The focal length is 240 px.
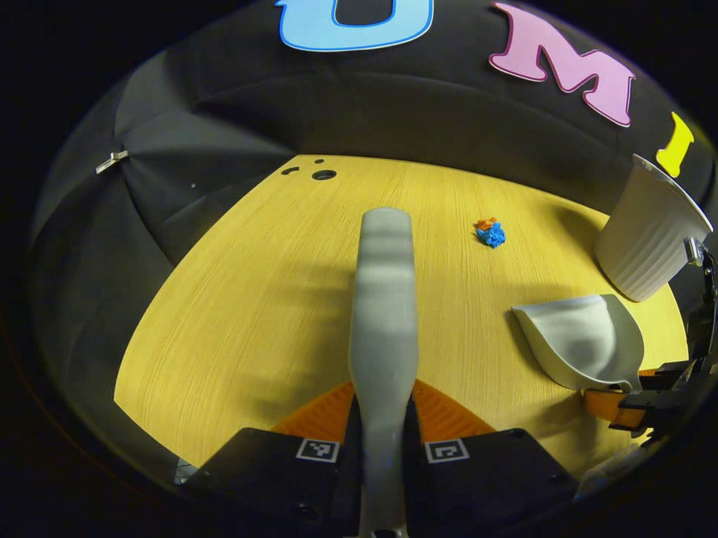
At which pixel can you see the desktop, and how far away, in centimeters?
(253, 299), 28.3 centimeters

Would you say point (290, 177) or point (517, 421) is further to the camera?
point (290, 177)

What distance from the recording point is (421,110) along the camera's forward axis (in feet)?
1.284

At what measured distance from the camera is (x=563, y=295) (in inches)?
10.34

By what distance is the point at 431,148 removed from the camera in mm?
484

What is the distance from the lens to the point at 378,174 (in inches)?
19.67

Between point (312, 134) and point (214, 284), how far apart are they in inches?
18.08

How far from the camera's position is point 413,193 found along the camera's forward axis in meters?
0.441

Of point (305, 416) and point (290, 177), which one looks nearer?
point (305, 416)

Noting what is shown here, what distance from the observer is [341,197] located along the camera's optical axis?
0.434 m

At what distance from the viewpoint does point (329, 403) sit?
4.10 inches

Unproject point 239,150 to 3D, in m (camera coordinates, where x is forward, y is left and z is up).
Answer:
(0.491, 0.313, 0.344)

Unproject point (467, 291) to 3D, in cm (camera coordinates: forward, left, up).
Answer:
(28.0, -13.8, -3.3)

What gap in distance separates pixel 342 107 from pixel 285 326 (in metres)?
0.511

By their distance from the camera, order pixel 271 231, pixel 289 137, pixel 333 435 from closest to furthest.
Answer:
1. pixel 333 435
2. pixel 271 231
3. pixel 289 137

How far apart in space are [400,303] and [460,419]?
0.240 feet

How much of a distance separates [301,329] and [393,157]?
0.503 meters

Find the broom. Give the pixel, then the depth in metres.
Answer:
(385, 299), 0.122 metres

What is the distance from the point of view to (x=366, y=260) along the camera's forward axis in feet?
0.451

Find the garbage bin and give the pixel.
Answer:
(649, 232)
